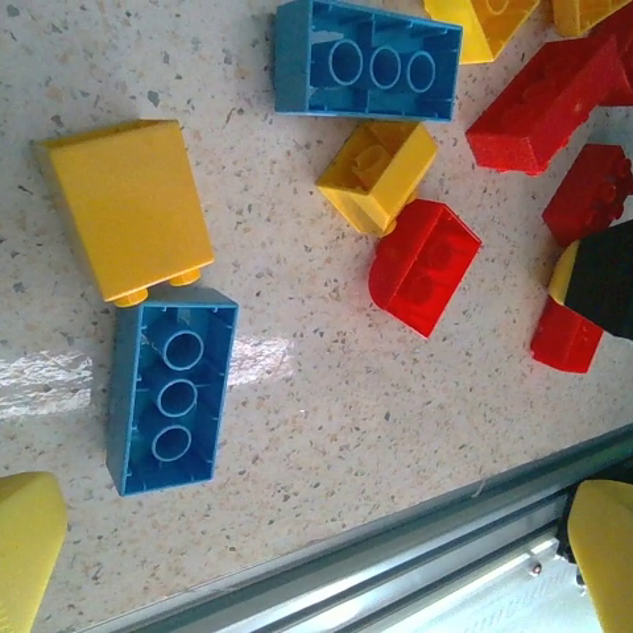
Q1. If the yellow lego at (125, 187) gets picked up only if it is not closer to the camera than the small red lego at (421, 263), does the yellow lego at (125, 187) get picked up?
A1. No

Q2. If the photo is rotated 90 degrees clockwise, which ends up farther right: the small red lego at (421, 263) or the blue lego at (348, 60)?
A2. The blue lego

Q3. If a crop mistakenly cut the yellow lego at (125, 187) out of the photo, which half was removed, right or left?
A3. Left

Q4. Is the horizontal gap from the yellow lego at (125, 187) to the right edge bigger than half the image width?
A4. Yes

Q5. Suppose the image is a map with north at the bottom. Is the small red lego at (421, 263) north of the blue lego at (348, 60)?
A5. Yes

